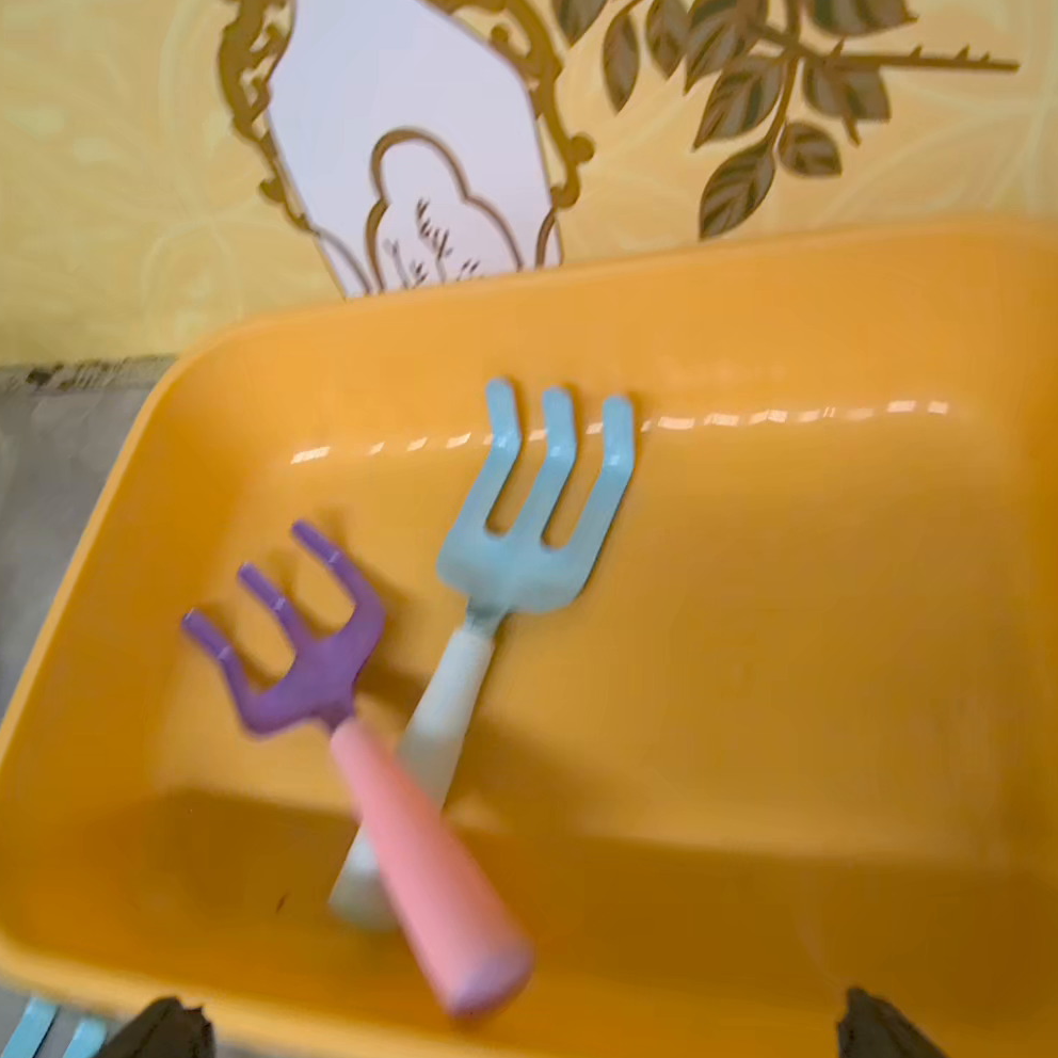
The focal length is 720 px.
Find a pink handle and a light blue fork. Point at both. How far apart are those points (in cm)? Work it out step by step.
Pink handle: at (471, 948), depth ~ 18.0 cm
Light blue fork: at (514, 575), depth ~ 28.6 cm
Offset in the image plane ~ 9.5 cm
Depth offset = 28.6 - 18.0 = 10.6 cm
Total distance = sqrt(offset in the image plane**2 + depth offset**2) = sqrt(9.5**2 + 10.6**2) = 14.2 cm
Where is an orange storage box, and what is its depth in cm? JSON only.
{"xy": [891, 735], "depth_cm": 23.2}
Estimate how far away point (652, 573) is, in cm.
28.1
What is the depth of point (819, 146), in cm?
29.0
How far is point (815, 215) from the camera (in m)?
0.313
